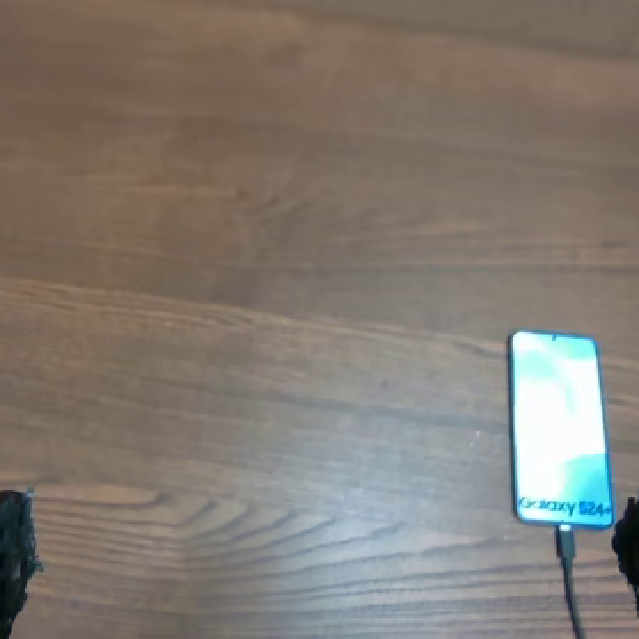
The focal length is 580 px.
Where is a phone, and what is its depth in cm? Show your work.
Position in the image: (561, 442)
Edges: (557, 334), (564, 522)
Size in the image = √((564 - 557)² + (522 - 334)²) = 188 px
Real size ≈ 15.6 cm
Distance = focal length × real size / size in the image = 580 × 15.6 / 188 = 48.1 cm
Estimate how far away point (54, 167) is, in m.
0.551
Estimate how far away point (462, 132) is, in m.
0.593
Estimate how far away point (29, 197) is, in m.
0.537
